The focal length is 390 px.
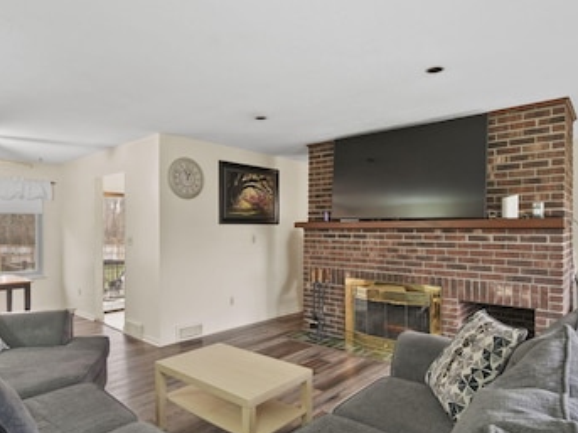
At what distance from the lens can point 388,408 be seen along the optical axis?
65.8 inches

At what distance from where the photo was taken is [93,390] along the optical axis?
187 cm

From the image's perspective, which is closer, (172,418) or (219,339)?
(172,418)

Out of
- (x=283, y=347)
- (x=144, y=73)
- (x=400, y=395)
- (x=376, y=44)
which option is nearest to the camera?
(x=400, y=395)

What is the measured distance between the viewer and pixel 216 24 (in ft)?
6.38

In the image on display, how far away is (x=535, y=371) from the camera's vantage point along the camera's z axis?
3.43 feet

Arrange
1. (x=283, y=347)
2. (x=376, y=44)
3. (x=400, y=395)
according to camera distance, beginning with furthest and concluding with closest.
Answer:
(x=283, y=347), (x=376, y=44), (x=400, y=395)

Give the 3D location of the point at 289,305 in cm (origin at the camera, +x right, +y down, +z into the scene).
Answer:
(1, 128, 543)

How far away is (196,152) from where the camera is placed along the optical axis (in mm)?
4355

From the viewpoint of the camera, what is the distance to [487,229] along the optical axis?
3197 millimetres

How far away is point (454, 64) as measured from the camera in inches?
92.5

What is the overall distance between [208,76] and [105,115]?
1.34 meters

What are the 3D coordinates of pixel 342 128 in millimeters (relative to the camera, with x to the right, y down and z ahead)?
(522, -824, 3780)

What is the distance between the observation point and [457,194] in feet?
10.9

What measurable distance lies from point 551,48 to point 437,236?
173 cm

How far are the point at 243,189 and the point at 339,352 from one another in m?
2.26

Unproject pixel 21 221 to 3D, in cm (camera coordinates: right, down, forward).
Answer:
(-378, 9, 557)

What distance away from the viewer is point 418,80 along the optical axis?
2.59 meters

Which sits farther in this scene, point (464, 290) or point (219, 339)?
point (219, 339)

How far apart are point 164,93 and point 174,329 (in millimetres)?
2398

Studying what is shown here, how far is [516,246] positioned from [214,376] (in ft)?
8.22

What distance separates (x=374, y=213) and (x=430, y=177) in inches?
24.4

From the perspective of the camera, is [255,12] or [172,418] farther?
[172,418]
